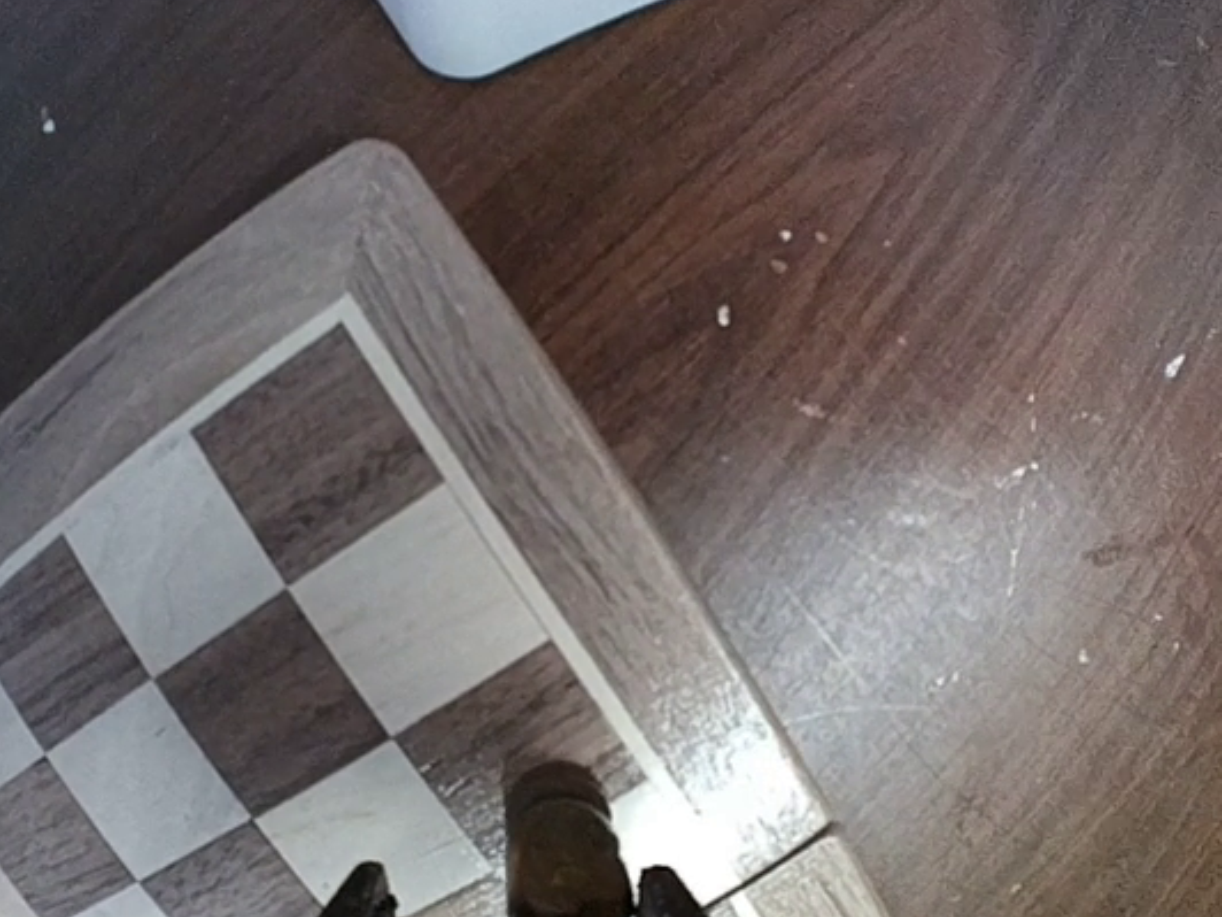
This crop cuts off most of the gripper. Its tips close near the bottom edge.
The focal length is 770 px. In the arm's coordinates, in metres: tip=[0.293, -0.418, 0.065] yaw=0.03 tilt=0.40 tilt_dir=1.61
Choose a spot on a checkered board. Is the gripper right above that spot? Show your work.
Checkered board: at (265, 672)
Where the gripper would land: (517, 902)
Error right in the image ≈ -0.041 m
Error up in the image ≈ 0.024 m
Image right, in the arm's axes = (cos(yaw), sin(yaw)) = (cos(0.03), sin(0.03)) = (1.000, 0.030)
Image up, in the arm's axes = (-sin(yaw), cos(yaw)) = (-0.030, 1.000)
Move = error right * image right + error up * image up = -0.041 * (1.000, 0.030) + 0.024 * (-0.030, 1.000) = (-0.042, 0.023) m
New position = tip + move = (0.293, -0.418) + (-0.042, 0.023) = (0.251, -0.395) m
Distance to move = sqrt((-0.042)^2 + 0.023^2) = 0.048 m
Lined up (within 0.02 m)? 0.048 >= 0.02, so no
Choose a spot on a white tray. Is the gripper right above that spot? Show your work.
White tray: at (474, 12)
Where the gripper would land: (517, 902)
Error right in the image ≈ -0.008 m
Error up in the image ≈ 0.134 m
Image right, in the arm's axes = (cos(yaw), sin(yaw)) = (cos(0.03), sin(0.03)) = (1.000, 0.030)
Image up, in the arm's axes = (-sin(yaw), cos(yaw)) = (-0.030, 1.000)
Move = error right * image right + error up * image up = -0.008 * (1.000, 0.030) + 0.134 * (-0.030, 1.000) = (-0.012, 0.134) m
New position = tip + move = (0.293, -0.418) + (-0.012, 0.134) = (0.281, -0.284) m
Distance to move = sqrt((-0.012)^2 + 0.134^2) = 0.135 m
Lined up (within 0.02 m)? 0.135 >= 0.02, so no
